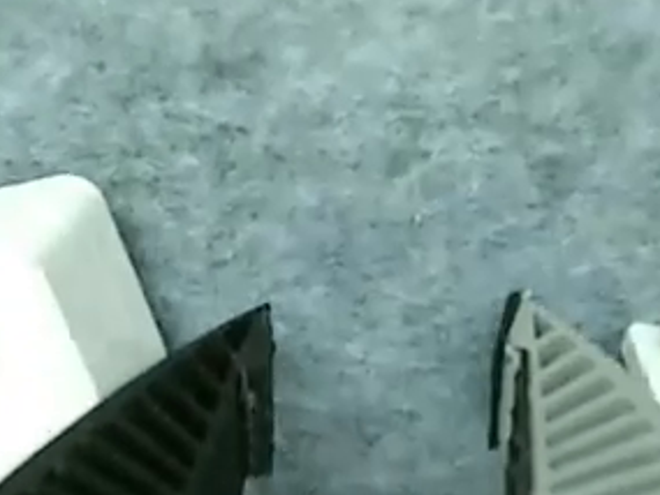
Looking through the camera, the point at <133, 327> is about 12 cm away.
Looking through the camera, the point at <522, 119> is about 12 cm away.
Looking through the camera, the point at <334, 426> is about 13 cm away.
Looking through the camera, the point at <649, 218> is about 12 cm away.
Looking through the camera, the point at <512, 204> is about 12 cm away.
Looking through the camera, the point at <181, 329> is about 13 cm away.
